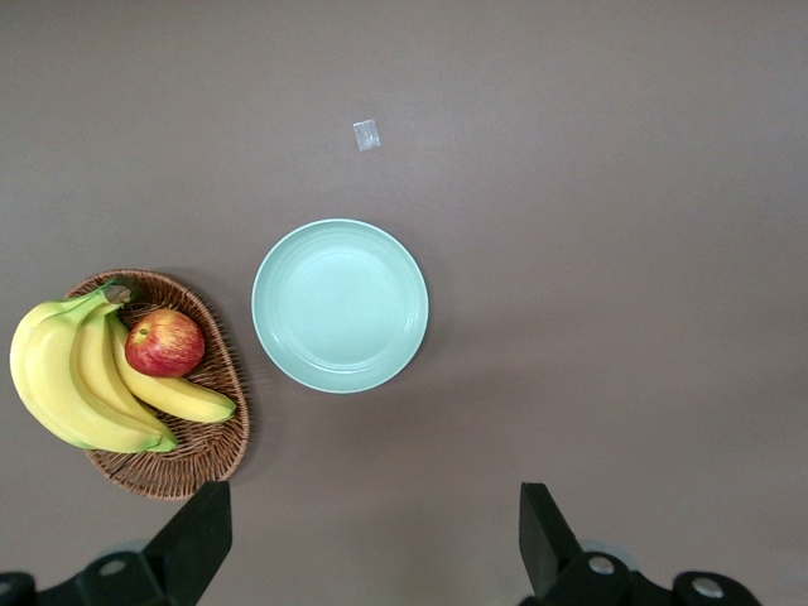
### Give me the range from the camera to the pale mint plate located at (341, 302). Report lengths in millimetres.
Approx. 560 millimetres.

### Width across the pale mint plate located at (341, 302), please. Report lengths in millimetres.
Approx. 193 millimetres.

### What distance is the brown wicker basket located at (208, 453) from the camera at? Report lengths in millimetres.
Approx. 584 millimetres.

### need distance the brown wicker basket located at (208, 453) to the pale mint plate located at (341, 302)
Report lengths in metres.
Approx. 0.245 metres.

